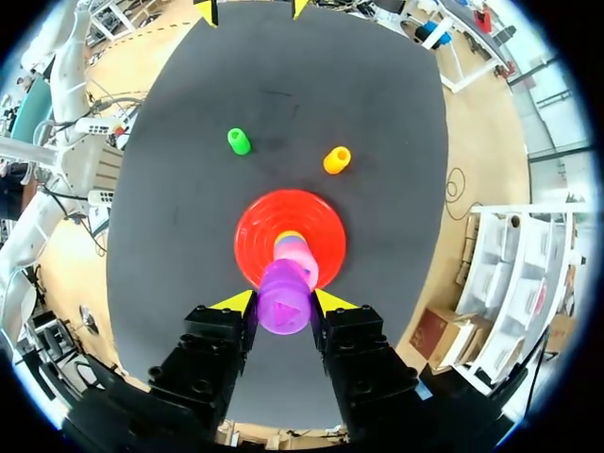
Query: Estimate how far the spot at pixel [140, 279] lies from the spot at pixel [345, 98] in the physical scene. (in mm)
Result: Roughly 546 mm
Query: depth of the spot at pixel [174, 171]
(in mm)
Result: Roughly 309 mm
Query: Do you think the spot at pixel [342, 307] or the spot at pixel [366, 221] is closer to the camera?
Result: The spot at pixel [342, 307]
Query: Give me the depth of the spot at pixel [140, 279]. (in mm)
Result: Roughly 319 mm
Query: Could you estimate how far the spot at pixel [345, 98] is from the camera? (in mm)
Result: Roughly 308 mm
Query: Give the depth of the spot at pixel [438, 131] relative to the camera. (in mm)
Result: Roughly 309 mm
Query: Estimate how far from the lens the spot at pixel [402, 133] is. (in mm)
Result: Roughly 310 mm
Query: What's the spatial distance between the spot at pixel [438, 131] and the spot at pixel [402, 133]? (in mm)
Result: Roughly 106 mm
